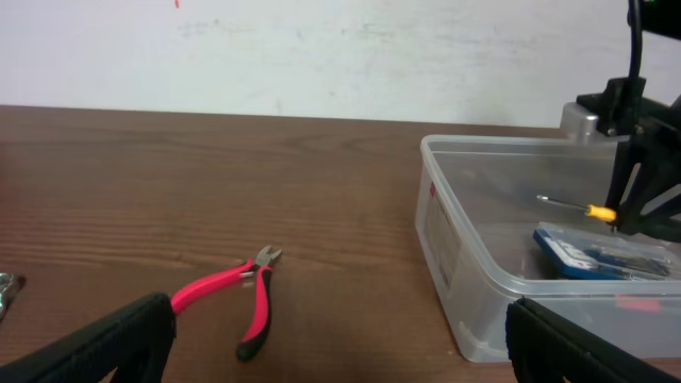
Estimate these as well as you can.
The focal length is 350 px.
**Scanning the photo from its left edge to its right, does the centre come before or after the pliers at <204, 286>?**
After.

**Suppose the pliers at <204, 286> were carried across to the other side of the gripper. Would the gripper then be to the right of it, as the camera sees it?**
No.

